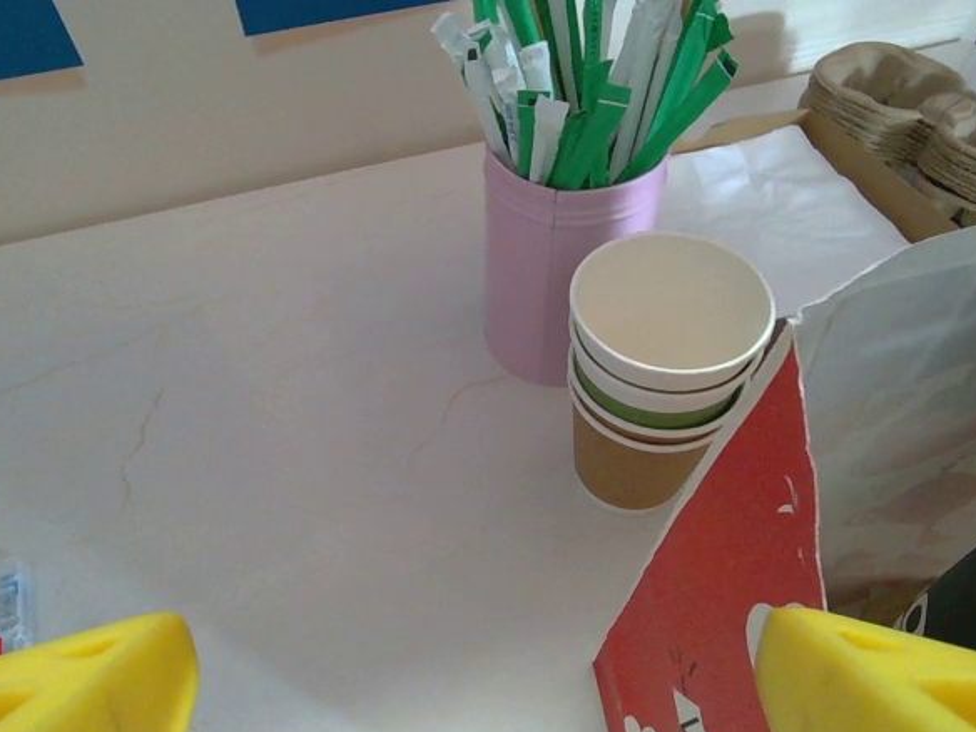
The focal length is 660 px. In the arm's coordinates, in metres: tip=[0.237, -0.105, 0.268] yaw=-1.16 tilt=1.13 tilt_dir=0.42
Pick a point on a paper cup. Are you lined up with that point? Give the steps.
Paper cup: at (672, 313)
Spot straight below the gripper: below the image
Offset right in the image ≈ 0.095 m
Offset up in the image ≈ 0.203 m
Image right, in the arm's axes = (cos(yaw), sin(yaw)) = (cos(-1.16), sin(-1.16)) = (0.399, -0.917)
Image up, in the arm's axes = (-sin(yaw), cos(yaw)) = (0.917, 0.399)
Move = offset right · image right + offset up · image up = 0.095 · (0.399, -0.917) + 0.203 · (0.917, 0.399) = (0.224, -0.006) m
New position = tip + move = (0.237, -0.105) + (0.224, -0.006) = (0.461, -0.111) m
Length of the move = √(0.224² + (-0.006)²) = 0.224 m
Lined up (within 0.02 m)? 0.224 ≥ 0.02, so no
